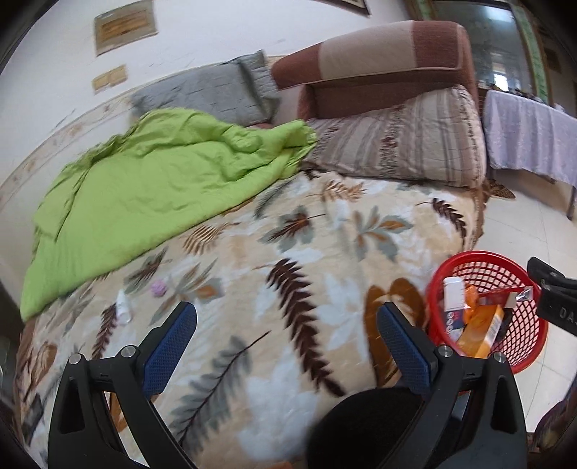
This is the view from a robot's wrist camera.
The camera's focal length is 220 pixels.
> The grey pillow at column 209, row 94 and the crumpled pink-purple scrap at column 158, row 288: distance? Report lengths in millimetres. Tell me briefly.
Somewhere around 819 mm.
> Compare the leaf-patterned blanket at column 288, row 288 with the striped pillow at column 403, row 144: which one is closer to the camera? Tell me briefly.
The leaf-patterned blanket, I think.
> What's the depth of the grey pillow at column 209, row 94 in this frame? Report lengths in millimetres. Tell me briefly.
757 mm from the camera.
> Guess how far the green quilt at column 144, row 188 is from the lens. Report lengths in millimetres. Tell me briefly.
Its depth is about 589 mm.
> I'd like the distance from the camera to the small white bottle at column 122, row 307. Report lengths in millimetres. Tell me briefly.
Estimated at 319 mm.
